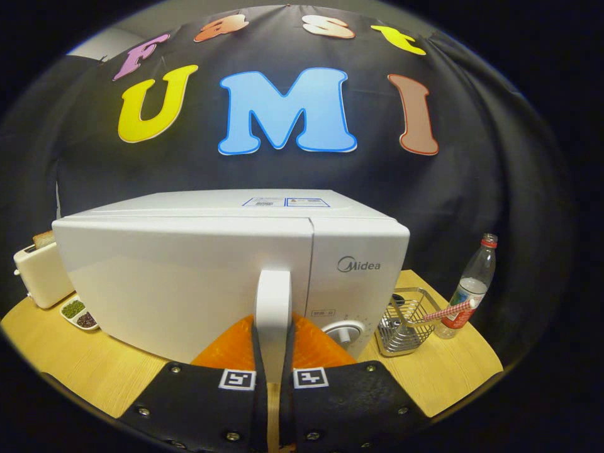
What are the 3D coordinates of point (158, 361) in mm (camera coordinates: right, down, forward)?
(-193, 221, 174)

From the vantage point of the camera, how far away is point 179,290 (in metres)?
0.129

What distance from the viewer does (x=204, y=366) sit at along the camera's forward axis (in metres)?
0.066

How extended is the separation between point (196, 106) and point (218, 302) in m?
0.580

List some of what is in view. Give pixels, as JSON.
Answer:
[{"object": "wooden bench", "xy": [73, 365]}]

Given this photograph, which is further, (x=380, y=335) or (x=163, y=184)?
(x=163, y=184)

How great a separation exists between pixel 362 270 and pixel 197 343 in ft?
0.557

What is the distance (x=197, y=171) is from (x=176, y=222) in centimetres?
43.3

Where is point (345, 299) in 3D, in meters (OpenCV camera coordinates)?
(0.034, 0.061, 0.141)

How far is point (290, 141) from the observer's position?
18.23 inches

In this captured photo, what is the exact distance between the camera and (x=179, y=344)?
6.00 inches

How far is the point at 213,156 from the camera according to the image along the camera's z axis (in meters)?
0.468

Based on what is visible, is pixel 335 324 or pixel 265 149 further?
pixel 265 149

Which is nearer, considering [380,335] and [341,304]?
[341,304]

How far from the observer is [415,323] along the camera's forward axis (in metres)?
0.216

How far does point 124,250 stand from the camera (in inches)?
4.59

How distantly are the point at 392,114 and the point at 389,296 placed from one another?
52.3 centimetres

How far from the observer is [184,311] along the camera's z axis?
0.446 ft
